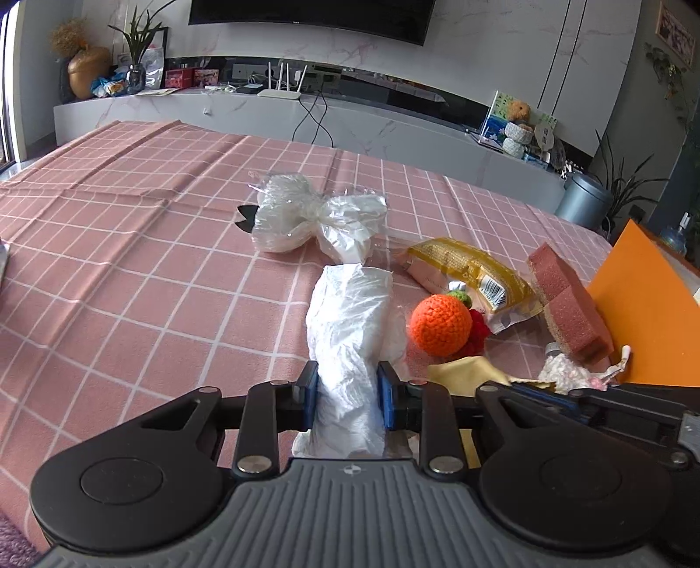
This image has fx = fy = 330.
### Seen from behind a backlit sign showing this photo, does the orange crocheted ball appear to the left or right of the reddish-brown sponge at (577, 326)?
Right

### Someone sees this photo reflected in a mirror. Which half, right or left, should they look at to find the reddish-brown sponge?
Left

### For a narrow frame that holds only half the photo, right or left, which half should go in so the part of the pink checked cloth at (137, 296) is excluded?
Right

